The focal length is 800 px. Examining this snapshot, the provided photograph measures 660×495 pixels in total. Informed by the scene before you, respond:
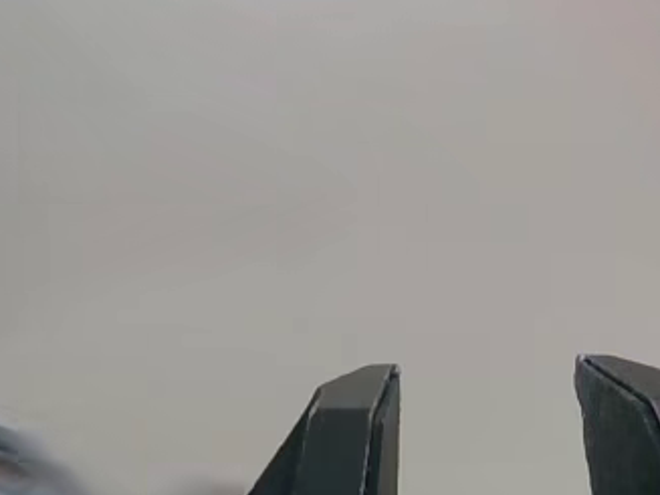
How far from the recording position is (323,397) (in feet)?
0.283

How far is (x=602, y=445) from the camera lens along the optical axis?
86 mm

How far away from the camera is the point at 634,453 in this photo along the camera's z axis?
7.5 centimetres

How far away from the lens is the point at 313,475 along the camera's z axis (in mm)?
71

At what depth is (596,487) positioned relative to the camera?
8.8cm
